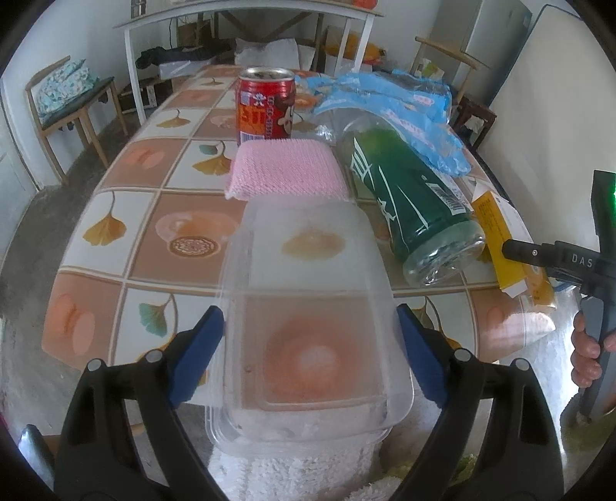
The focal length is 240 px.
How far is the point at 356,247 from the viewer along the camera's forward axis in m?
0.20

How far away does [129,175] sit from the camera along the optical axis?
19.9 cm

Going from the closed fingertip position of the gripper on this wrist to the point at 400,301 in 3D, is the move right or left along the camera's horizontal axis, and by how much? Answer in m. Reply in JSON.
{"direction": "right", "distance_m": 0.071}

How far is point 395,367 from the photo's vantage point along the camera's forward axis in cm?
14.4

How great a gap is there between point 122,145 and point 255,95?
1.34 meters

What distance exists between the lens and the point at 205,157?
0.765 ft

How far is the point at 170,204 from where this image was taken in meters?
0.19

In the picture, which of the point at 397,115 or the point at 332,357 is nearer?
the point at 332,357

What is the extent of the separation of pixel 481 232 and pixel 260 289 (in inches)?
6.40

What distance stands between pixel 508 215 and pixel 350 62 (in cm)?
182.4

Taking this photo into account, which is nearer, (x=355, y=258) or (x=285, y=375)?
(x=285, y=375)

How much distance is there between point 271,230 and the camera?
19.1cm

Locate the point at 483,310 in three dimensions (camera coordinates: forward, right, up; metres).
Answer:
(0.177, 0.166, -0.061)

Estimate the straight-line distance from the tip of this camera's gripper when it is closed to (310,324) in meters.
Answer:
0.03

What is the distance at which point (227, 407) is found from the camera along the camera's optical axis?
11.4 cm

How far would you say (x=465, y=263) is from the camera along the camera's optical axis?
159 millimetres

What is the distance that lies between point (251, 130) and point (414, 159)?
0.528 ft

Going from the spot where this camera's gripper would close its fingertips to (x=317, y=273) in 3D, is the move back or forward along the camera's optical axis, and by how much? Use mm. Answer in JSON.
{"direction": "forward", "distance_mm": 45}

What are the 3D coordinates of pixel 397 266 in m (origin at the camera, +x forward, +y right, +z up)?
(0.190, 0.074, -0.017)

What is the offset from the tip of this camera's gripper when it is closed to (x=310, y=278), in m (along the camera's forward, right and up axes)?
(0.042, 0.001, 0.012)

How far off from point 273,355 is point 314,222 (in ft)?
0.37

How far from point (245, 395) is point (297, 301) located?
0.239 feet

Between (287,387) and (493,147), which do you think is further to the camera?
(493,147)

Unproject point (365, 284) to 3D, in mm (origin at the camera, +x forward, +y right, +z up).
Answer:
(176, 42, -29)

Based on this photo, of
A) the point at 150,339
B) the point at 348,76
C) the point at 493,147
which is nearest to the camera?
the point at 150,339

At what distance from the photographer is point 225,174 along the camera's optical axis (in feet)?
0.73

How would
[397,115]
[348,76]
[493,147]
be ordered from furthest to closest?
1. [493,147]
2. [348,76]
3. [397,115]
